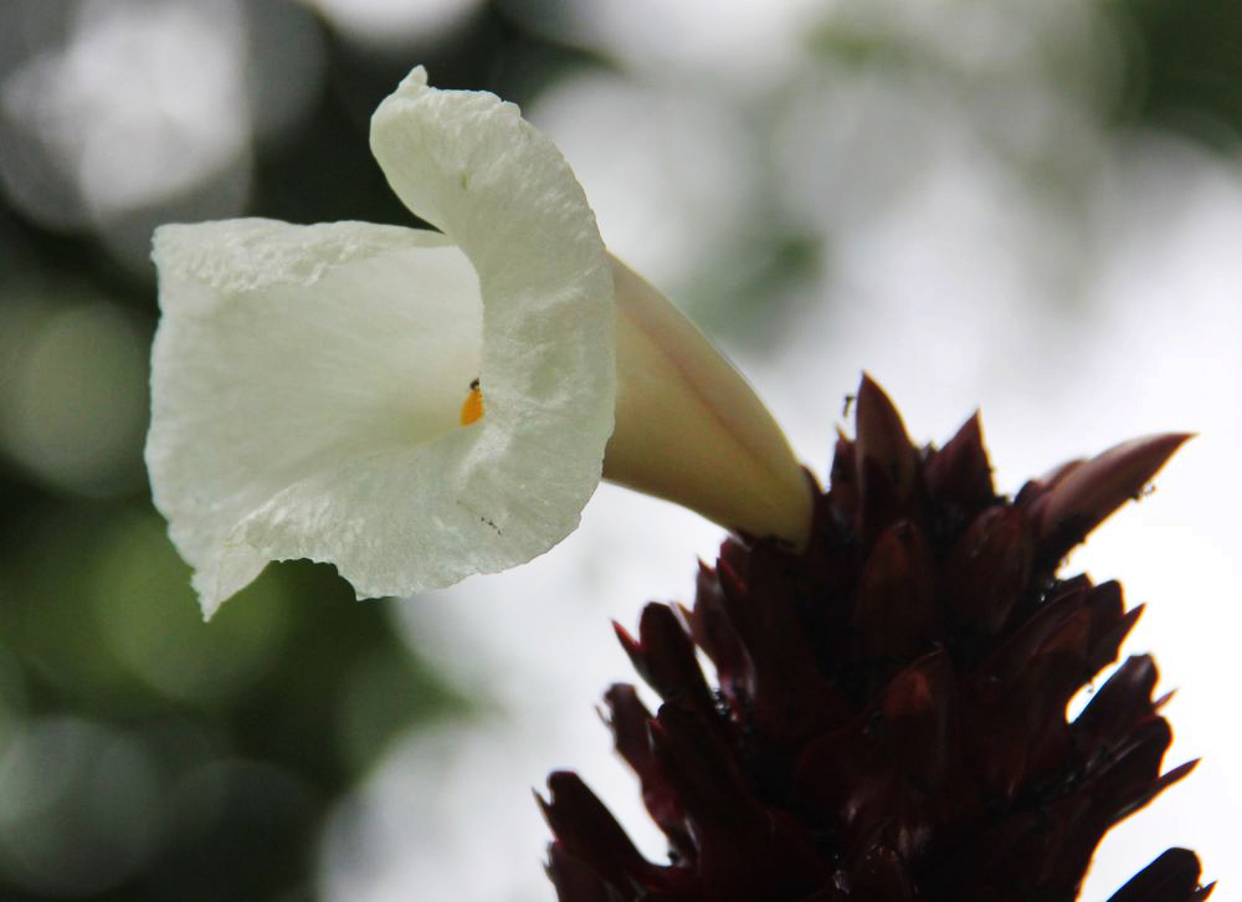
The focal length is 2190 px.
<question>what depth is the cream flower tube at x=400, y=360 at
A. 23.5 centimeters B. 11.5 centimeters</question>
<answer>A</answer>
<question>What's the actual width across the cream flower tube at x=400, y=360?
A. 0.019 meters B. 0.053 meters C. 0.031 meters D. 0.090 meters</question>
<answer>B</answer>
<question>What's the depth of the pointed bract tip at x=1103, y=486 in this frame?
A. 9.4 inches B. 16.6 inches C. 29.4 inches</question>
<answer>A</answer>
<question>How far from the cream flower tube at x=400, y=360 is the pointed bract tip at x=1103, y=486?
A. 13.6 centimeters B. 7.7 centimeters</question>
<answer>B</answer>
